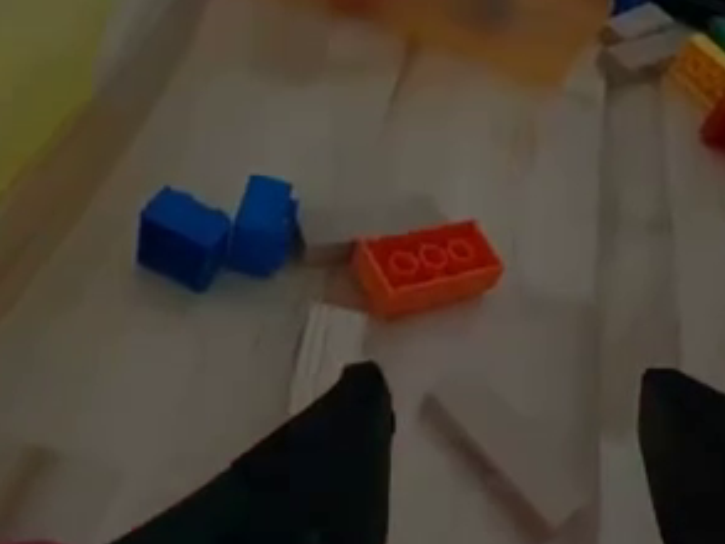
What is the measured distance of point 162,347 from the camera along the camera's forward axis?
1.094 feet

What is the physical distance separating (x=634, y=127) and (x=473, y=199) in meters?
0.162

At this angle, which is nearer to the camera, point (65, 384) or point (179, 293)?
point (65, 384)

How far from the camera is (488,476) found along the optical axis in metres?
0.331

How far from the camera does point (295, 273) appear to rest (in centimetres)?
37.5

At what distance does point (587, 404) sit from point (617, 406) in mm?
16

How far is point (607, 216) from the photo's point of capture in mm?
459

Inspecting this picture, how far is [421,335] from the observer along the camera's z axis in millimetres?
370

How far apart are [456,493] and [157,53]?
28.5 centimetres

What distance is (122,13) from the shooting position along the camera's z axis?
46.2 cm

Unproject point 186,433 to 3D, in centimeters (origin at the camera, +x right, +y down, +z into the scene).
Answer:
(-6.5, 6.2, 31.3)

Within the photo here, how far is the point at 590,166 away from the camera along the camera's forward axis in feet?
1.595

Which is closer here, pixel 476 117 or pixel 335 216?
pixel 335 216

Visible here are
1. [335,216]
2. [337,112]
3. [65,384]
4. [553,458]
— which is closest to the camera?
[65,384]

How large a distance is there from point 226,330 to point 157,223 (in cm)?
5.2

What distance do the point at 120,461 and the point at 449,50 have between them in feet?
1.106

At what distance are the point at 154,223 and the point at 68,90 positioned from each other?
9.8 cm

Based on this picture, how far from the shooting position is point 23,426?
300 mm

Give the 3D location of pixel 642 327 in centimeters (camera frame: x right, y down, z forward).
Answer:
(14.8, 3.0, 40.9)

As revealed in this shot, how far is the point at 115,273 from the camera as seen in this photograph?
35.1cm

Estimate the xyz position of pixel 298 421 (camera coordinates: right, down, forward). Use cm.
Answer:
(-0.7, 1.6, 8.8)

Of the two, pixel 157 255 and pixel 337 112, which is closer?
pixel 157 255

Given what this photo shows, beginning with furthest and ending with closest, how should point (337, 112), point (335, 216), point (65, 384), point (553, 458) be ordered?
point (337, 112) → point (335, 216) → point (553, 458) → point (65, 384)
